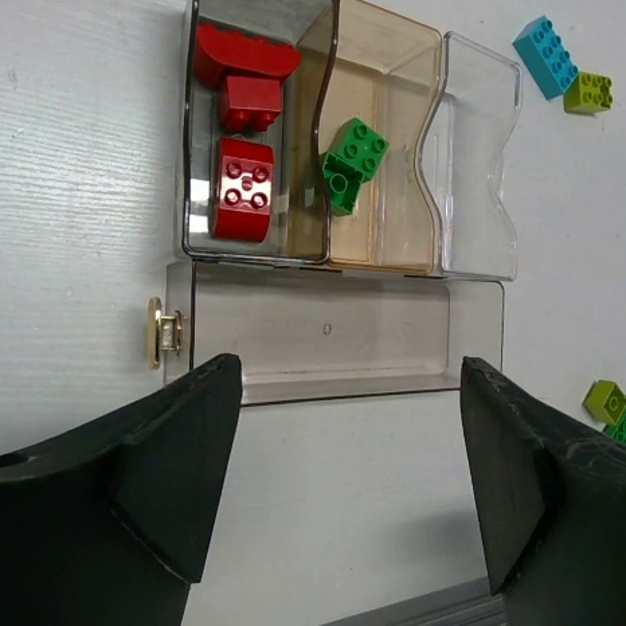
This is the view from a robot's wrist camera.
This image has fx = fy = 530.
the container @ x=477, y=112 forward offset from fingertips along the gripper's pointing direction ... 32.3 centimeters
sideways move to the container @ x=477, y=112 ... 9.5 centimeters right
